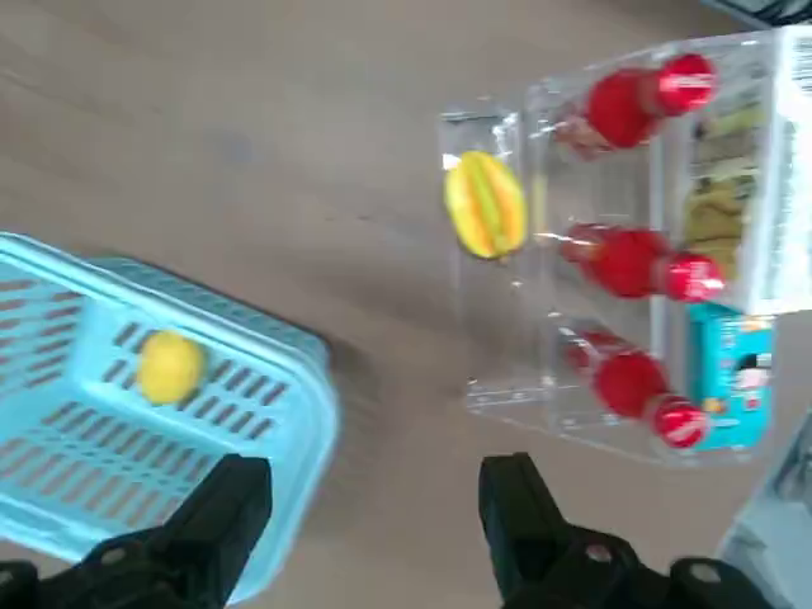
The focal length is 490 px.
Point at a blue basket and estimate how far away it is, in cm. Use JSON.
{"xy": [99, 463], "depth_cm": 47.2}
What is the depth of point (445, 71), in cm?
48.8
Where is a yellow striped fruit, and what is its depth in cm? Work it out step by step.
Location: (486, 206)
Edges: (465, 152), (507, 254)
Span in pixels = sqrt((507 - 465)^2 + (254 - 152)^2) = 110 px
Physical span: about 10.4 cm
Depth = focal length * physical span / span in pixels = 490 * 10.4 / 110 = 46.3 cm
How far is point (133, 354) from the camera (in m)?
0.545
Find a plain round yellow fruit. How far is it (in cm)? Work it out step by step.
Location: (173, 360)
Edges: (141, 358), (198, 383)
Span in pixels = sqrt((198 - 141)^2 + (383 - 358)^2) = 62 px
Physical span: about 6.0 cm
Depth = focal length * physical span / span in pixels = 490 * 6.0 / 62 = 47.4 cm
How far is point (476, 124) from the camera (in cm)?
49.7
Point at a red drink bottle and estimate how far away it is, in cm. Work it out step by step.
Location: (632, 263)
Edges: (639, 297), (645, 229)
Span in pixels = sqrt((645 - 639)^2 + (297 - 229)^2) = 68 px
Physical span: about 4.5 cm
Depth = focal length * physical span / span in pixels = 490 * 4.5 / 68 = 32.4 cm
